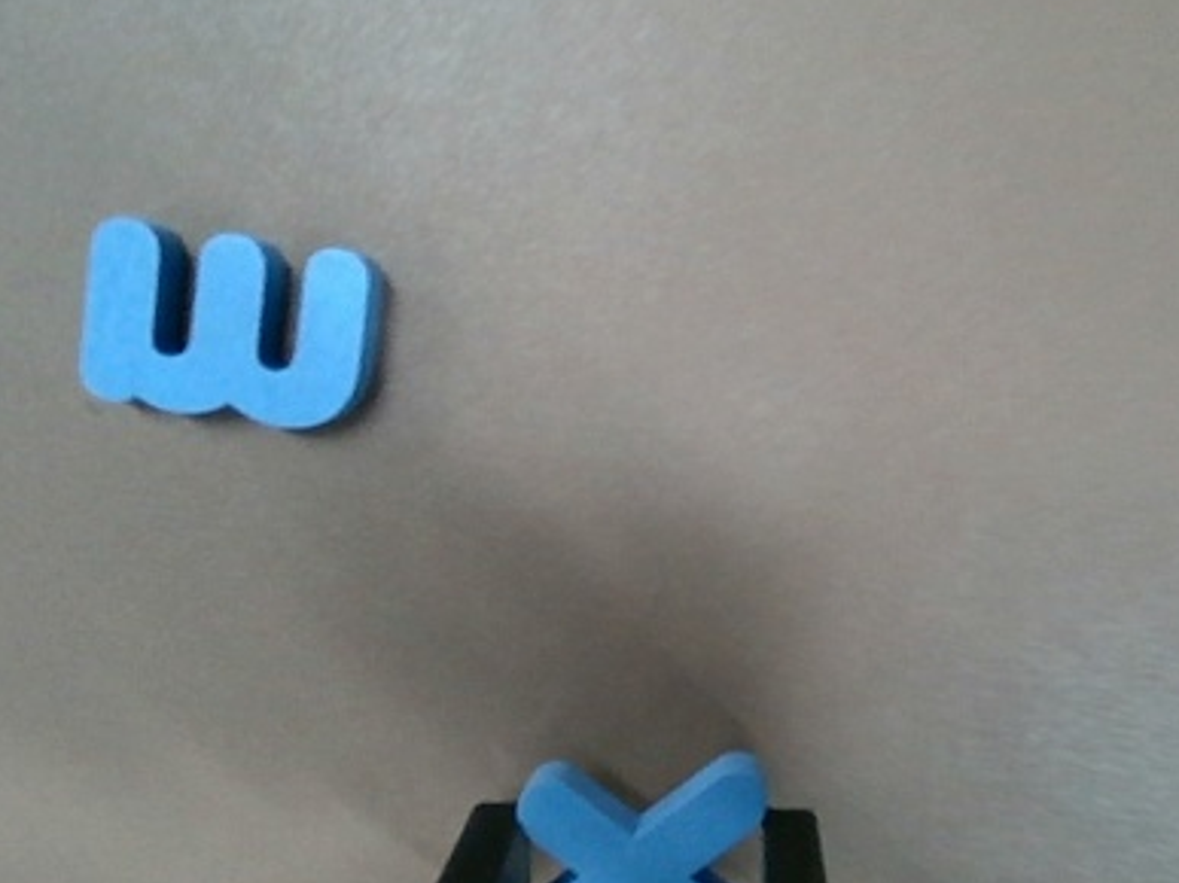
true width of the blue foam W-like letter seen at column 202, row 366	2.3 centimetres
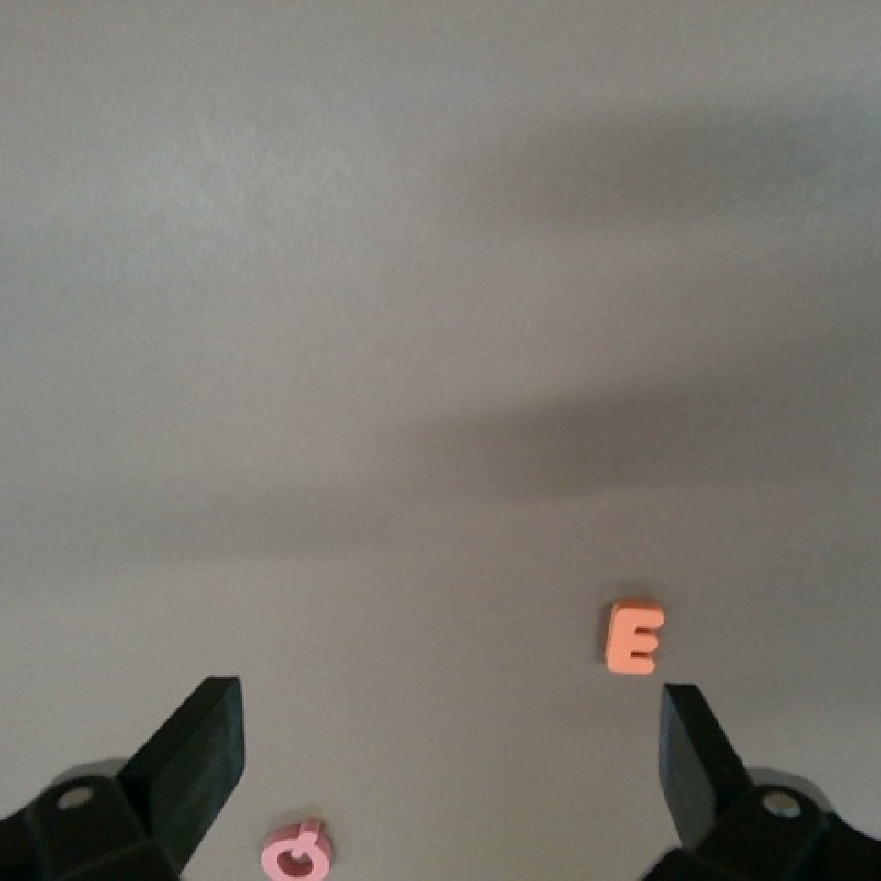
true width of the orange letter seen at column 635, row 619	2.2 centimetres
